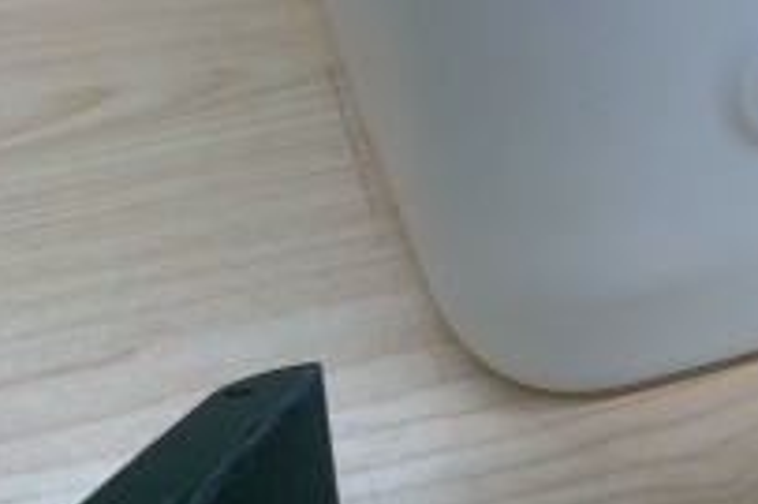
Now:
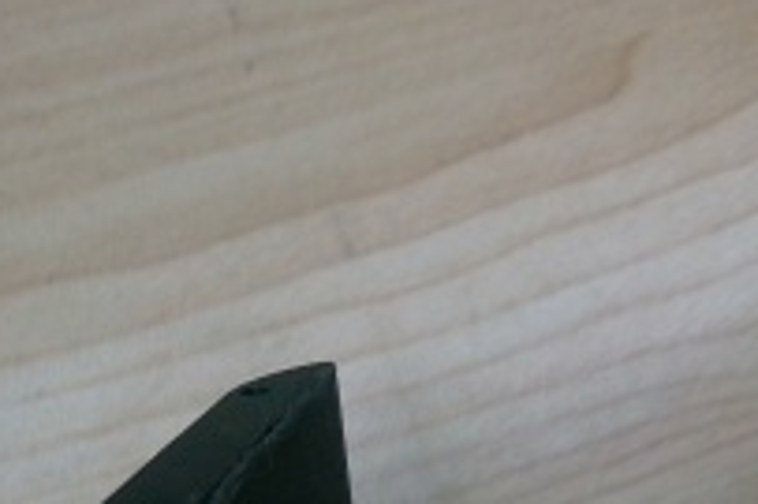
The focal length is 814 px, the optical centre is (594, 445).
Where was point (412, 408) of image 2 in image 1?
[475, 489]
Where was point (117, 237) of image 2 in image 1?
[285, 354]
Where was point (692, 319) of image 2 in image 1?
[669, 444]
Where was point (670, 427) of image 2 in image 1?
out of view
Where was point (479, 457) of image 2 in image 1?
out of view
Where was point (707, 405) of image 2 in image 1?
out of view
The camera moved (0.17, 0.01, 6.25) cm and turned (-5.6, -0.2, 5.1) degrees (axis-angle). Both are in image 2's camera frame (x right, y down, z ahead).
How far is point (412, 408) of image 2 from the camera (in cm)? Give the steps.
Match in image 1: (475, 489)
Lens distortion: small
Without the rotation = (475, 489) rotated by (5.6, 0.2, -5.1) degrees = (479, 420)
Disparity in x = 479 − 412 = 67 px
Pixels from centre = 479 − 594 = -115 px
Depth = (focal length × move right − pixels from centre × move ahead) ÷ disparity = (814 × 0.17 − (-115) × 6.25) ÷ 67 = (138.38 − (-718.75)) ÷ 67 = 857.13 ÷ 67 = 12.8 cm
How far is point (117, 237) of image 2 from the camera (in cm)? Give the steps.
Match in image 1: (285, 354)
Lens distortion: small
Without the rotation = (285, 354) rotated by (5.6, 0.2, -5.1) degrees = (273, 301)
Disparity in x = 273 − 117 = 156 px
Pixels from centre = 273 − 594 = -321 px
Depth = (focal length × move right − pixels from centre × move ahead) ÷ disparity = (814 × 0.17 − (-321) × 6.25) ÷ 156 = (138.38 − (-2006.25)) ÷ 156 = 2144.63 ÷ 156 = 13.7 cm
